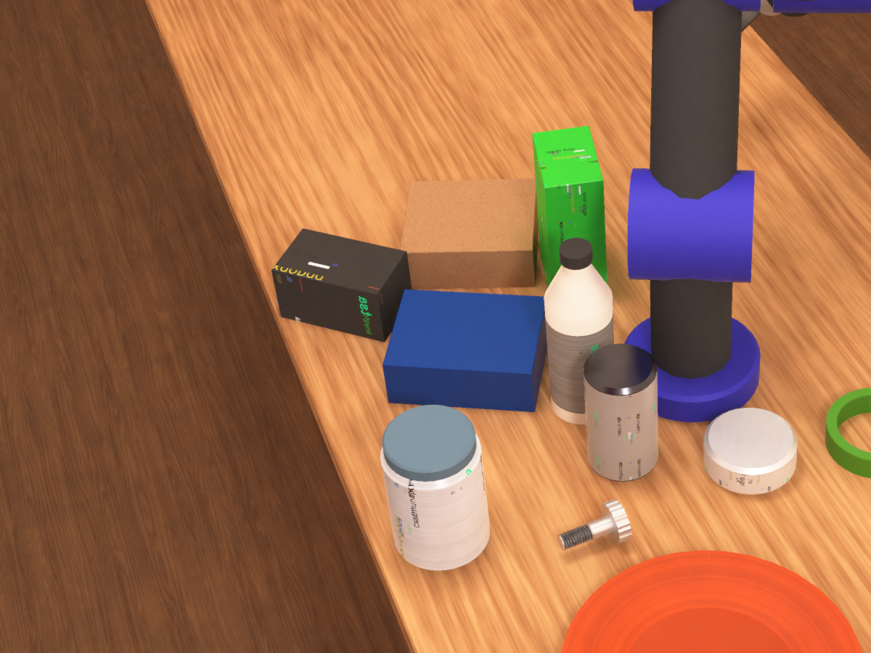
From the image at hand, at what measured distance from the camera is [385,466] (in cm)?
152.4

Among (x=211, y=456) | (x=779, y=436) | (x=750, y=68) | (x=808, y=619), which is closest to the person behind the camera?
(x=808, y=619)

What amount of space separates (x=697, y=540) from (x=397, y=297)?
425mm

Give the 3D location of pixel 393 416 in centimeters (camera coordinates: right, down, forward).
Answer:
(-4.1, 8.8, 173.1)

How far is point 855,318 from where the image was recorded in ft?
5.81

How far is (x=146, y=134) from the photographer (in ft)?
10.63

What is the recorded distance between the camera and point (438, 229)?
6.085 ft

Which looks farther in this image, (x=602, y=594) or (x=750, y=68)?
(x=750, y=68)

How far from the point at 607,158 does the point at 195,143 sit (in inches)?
53.87

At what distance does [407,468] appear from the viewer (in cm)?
149.7

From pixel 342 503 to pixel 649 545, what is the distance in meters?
1.00

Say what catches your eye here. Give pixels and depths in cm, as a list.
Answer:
- bolt (599,527): 156.8 cm
- jar (435,487): 150.2 cm

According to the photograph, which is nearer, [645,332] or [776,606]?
[776,606]

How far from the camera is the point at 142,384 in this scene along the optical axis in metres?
2.75

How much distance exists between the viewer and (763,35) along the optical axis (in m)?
3.29

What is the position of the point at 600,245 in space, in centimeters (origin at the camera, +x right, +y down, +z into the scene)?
(16.6, -8.1, 176.4)

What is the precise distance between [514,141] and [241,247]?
1.02m

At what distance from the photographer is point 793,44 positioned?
128.29 inches
